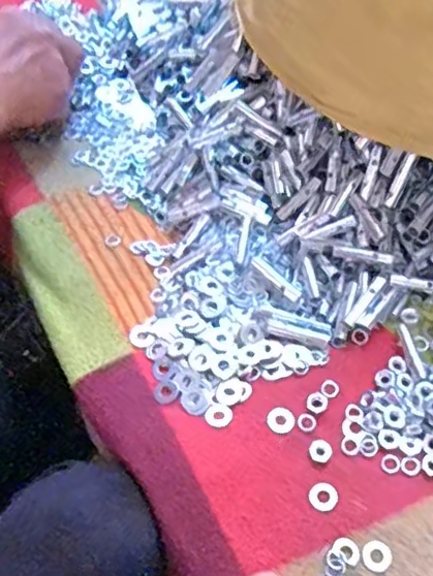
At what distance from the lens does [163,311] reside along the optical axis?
1.500 feet

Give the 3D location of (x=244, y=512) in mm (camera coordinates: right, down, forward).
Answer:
(17, 136, 365)

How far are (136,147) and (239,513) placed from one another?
343mm

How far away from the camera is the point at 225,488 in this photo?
0.373m

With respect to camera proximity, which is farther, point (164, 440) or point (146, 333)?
point (146, 333)

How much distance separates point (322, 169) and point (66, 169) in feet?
0.736

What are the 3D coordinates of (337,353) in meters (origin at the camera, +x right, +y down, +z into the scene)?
(0.085, 0.046, 0.425)

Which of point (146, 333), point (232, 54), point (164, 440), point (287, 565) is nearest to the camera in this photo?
point (287, 565)

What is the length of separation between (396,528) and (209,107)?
361 mm

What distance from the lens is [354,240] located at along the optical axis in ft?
1.504

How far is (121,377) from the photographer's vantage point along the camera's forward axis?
43.4 centimetres

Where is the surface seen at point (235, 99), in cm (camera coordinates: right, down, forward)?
(1.6, -15.3, 52.0)

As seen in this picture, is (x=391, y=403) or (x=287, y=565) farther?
(x=391, y=403)

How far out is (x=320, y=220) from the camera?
0.470 metres

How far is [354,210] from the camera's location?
46.5cm

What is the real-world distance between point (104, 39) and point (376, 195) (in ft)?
1.092

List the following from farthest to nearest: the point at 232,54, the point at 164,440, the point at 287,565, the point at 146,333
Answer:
the point at 232,54 > the point at 146,333 > the point at 164,440 > the point at 287,565

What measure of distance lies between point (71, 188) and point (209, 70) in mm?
156

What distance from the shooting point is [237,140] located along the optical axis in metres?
0.516

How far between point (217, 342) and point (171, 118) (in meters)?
0.233

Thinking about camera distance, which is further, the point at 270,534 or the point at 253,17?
the point at 253,17

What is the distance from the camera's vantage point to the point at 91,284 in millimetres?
481

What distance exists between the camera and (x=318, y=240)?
0.465m
